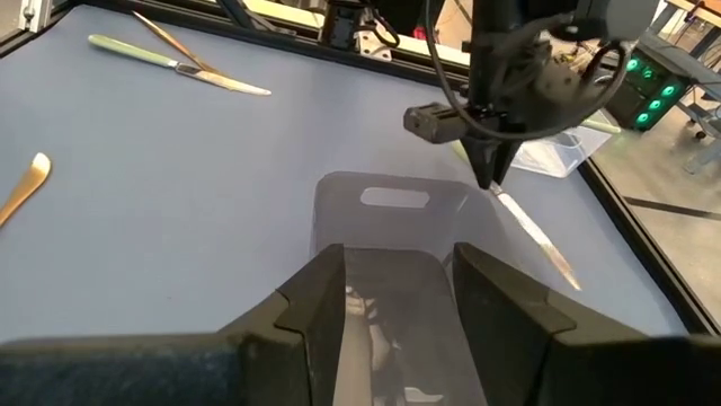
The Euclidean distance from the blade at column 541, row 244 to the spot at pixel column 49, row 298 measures 42.4 centimetres.
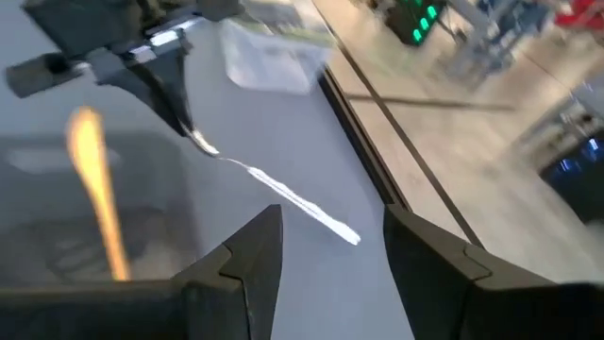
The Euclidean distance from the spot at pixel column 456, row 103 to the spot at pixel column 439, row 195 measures 120.6 centimetres.
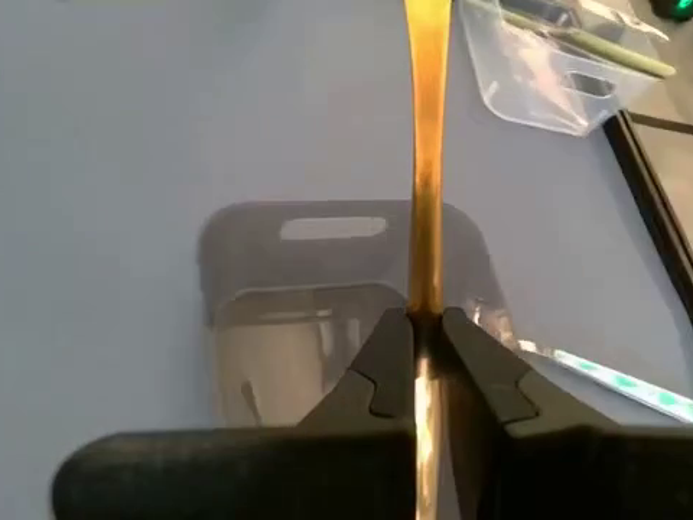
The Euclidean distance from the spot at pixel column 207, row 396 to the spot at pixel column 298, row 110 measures 21.3 centimetres.
